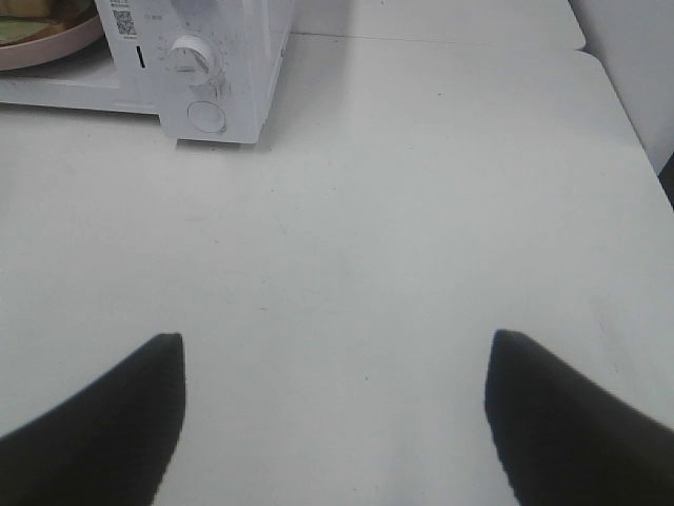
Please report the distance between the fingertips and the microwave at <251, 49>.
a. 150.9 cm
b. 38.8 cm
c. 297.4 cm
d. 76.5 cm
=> b
